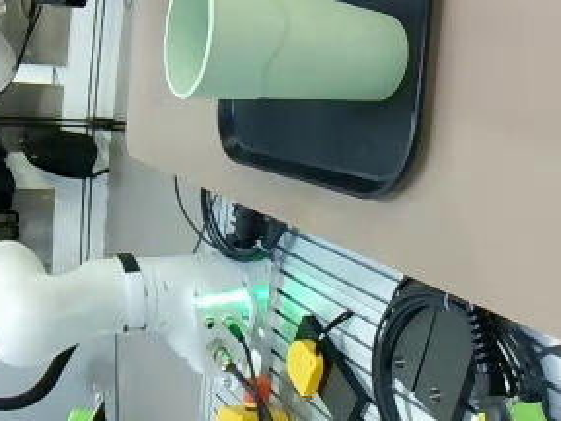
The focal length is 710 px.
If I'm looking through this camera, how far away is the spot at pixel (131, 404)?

166.2 inches

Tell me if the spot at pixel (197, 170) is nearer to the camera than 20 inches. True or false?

false

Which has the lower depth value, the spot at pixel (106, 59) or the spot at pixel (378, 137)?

the spot at pixel (378, 137)

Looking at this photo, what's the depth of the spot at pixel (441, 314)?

26.0 inches

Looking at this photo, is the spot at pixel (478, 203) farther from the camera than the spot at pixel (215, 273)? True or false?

false

